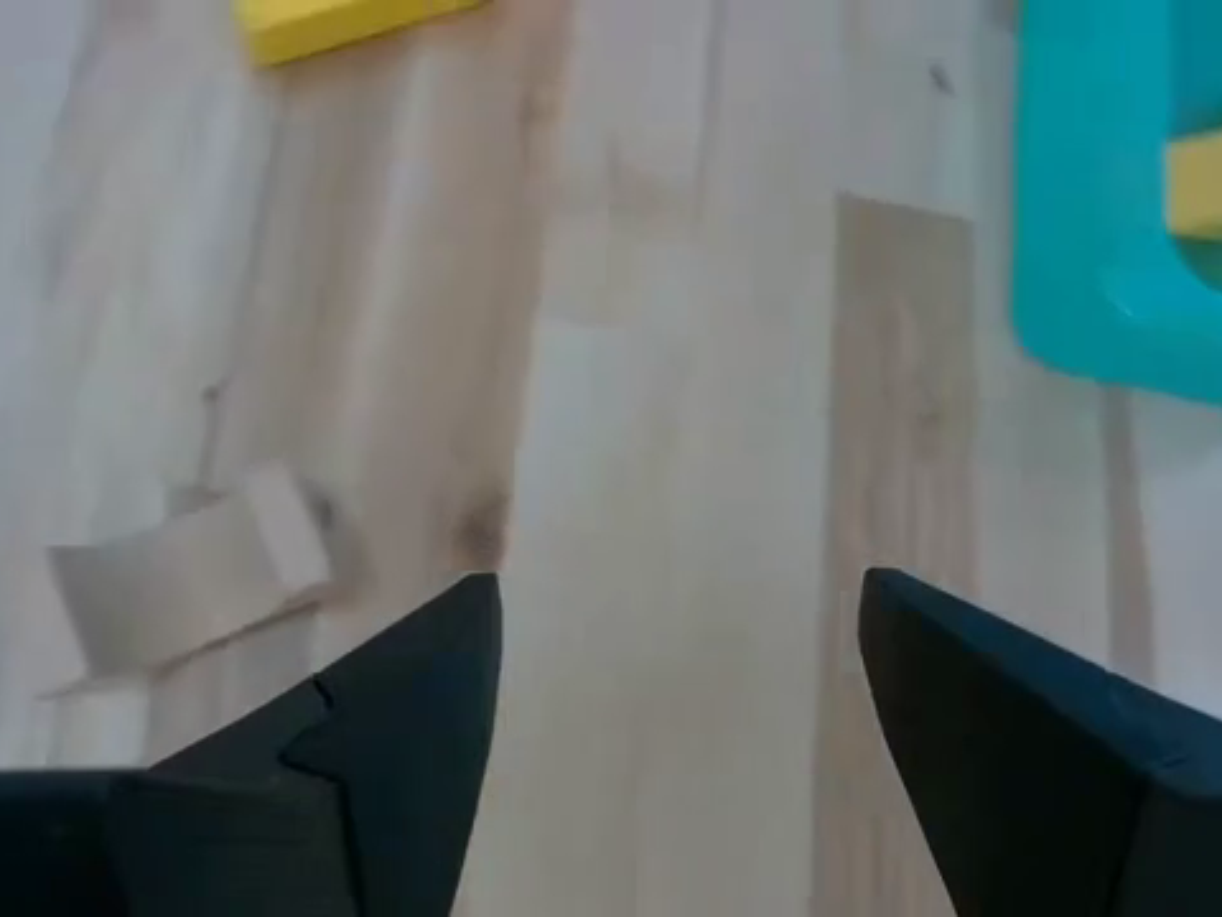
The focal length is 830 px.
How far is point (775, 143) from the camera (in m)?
0.25
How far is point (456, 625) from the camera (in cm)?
8.8
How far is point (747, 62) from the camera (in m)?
0.26
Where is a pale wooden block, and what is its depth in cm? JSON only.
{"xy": [189, 574], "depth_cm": 19.8}
